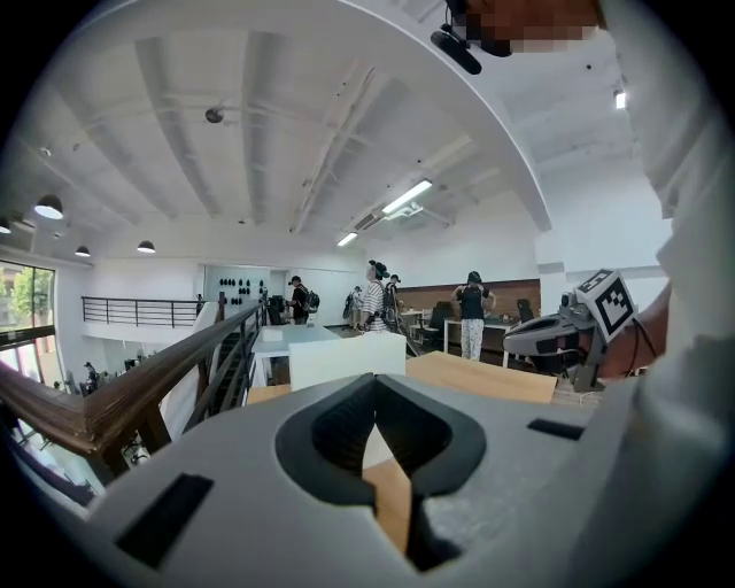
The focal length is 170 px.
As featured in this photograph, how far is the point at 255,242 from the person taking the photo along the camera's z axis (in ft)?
16.486

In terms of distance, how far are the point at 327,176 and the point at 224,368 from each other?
137.68 inches

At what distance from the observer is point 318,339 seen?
1.624 meters

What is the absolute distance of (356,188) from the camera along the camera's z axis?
3.400m

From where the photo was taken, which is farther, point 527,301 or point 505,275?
point 505,275

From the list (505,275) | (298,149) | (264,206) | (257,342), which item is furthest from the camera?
(264,206)

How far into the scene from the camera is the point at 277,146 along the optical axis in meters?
2.211

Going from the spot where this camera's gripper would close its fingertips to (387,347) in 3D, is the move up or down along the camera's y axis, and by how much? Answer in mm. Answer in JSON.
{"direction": "down", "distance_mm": 69}

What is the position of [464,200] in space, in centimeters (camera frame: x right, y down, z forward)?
(198.8, -188.1, 313.6)

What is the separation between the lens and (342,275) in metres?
6.107

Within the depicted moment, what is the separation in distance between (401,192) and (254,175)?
3128mm

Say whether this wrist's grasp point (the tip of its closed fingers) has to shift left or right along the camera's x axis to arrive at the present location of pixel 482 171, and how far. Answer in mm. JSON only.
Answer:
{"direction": "right", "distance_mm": 1890}

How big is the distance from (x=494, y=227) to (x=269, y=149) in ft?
14.332

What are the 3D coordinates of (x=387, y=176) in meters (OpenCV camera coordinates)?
(0.336, -2.166, 2.943)

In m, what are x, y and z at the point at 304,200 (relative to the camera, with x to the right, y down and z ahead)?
(-1.480, -2.037, 3.547)

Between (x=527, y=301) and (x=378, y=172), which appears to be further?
(x=378, y=172)

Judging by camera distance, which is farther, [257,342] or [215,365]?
[215,365]

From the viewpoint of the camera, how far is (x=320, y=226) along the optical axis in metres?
5.353

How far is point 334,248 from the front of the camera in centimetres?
605.7

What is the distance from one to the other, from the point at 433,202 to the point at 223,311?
21.471ft

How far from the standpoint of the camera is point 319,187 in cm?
314.7

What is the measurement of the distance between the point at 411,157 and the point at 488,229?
1.992 meters

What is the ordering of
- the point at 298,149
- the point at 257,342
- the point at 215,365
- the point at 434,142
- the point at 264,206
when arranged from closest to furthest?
the point at 257,342 < the point at 434,142 < the point at 298,149 < the point at 215,365 < the point at 264,206

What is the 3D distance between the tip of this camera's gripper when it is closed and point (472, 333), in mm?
2739

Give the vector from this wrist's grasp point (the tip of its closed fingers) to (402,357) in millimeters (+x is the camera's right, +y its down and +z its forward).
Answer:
(66, 101, 263)

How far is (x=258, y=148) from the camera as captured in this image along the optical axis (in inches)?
85.91

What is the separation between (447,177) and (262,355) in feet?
11.875
